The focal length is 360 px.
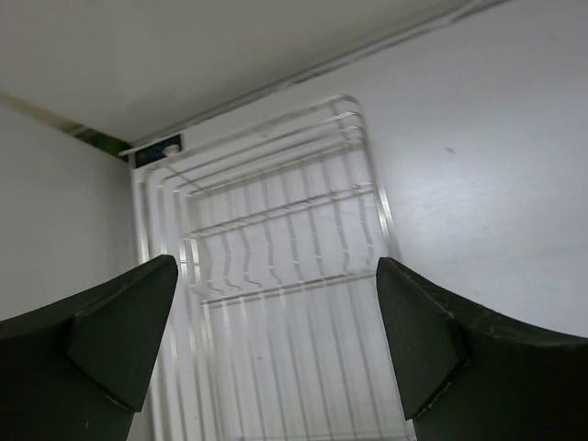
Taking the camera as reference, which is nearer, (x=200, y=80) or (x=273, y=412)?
(x=273, y=412)

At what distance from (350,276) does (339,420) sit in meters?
0.181

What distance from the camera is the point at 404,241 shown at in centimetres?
45.5

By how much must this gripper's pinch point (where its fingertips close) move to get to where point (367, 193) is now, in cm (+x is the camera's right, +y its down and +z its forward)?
(11.3, -5.8, 33.2)

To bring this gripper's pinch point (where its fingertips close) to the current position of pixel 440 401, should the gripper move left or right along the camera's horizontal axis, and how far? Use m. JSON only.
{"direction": "right", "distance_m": 0.042}

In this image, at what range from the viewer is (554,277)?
39.0cm

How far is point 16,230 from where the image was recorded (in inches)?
18.86

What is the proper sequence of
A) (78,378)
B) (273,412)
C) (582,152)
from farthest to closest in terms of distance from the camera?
(273,412) > (582,152) > (78,378)

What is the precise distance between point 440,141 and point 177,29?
1.162 ft

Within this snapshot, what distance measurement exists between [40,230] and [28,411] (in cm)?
53.5

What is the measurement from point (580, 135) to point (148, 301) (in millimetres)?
485

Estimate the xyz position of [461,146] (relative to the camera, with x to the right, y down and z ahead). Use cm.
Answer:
(21.7, -9.6, 44.6)

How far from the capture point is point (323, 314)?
1.570ft

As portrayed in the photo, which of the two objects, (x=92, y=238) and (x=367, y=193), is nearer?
(x=367, y=193)

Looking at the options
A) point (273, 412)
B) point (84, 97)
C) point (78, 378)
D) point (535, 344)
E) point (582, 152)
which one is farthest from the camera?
point (84, 97)

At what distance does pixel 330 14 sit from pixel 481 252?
0.346 meters

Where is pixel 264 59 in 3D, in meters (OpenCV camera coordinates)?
(-0.033, -0.235, 0.511)

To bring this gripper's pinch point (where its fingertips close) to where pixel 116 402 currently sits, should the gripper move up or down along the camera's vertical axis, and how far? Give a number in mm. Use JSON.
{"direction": "down", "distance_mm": 33}

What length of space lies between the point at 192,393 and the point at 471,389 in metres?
0.540

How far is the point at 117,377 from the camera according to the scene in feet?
0.330

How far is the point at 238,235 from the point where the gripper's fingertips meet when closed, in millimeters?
400

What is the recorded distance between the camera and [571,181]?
1.305 ft

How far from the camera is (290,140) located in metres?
0.535

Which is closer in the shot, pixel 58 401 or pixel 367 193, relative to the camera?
pixel 58 401

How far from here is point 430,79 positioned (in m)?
0.473

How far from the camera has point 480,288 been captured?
416 mm

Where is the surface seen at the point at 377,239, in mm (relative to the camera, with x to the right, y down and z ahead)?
(117, 20, 468)
